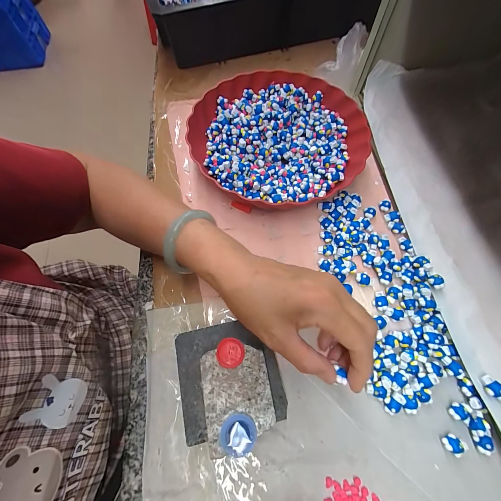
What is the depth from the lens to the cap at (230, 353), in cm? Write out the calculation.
Opposite edges: (230, 337), (230, 368)
Actual size parallel to the image plane ≈ 2.9 cm
Size in the image = 368 − 337 = 31 px
Focal length ≈ 250 px
Depth = focal length × actual size / size in the image = 250 × 2.9 / 31 = 23.4 cm
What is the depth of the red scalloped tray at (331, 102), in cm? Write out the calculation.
Opposite edges: (186, 140), (371, 142)
Actual size parallel to the image plane ≈ 26.9 cm
Size in the image = √((371 − 186)² + (142 − 140)²) = 185 px
Depth = focal length × actual size / size in the image = 250 × 26.9 / 185 = 36.4 cm
